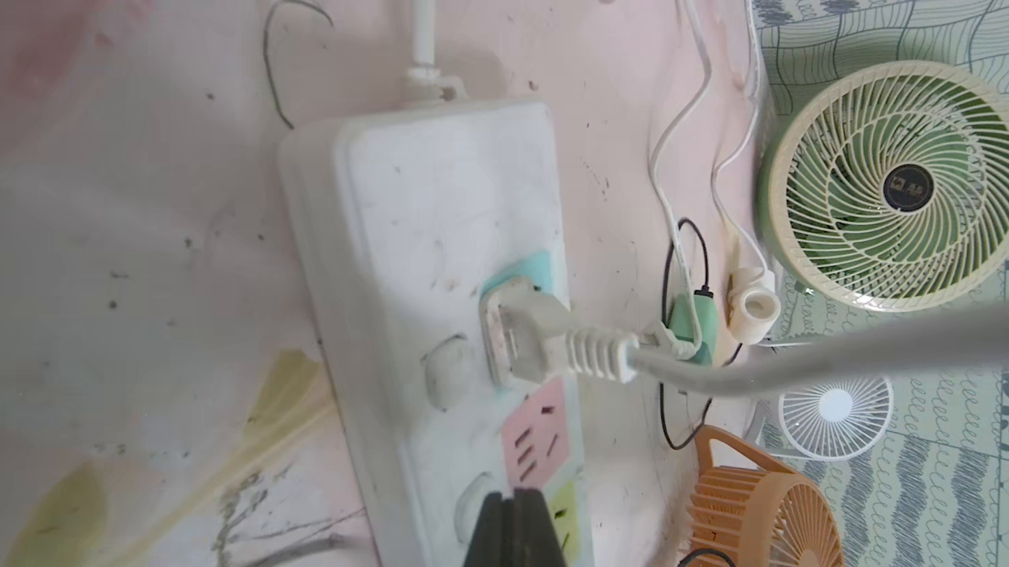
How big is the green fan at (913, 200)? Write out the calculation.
True span ≈ 24.0 cm
Opposite edges: (813, 100), (988, 275)
Span in the image = sqrt((988 - 813)^2 + (275 - 100)^2) = 247 px
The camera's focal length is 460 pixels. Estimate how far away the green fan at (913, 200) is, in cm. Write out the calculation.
Depth = focal length * true span / span in the image = 460 * 24.0 / 247 = 44.7 cm
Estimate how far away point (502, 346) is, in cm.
13.8
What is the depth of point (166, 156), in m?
0.094
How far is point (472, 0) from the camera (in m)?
0.157
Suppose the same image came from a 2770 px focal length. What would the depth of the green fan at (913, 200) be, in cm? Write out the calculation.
Depth = focal length * true span / span in the image = 2770 * 24.0 / 247 = 269.1 cm
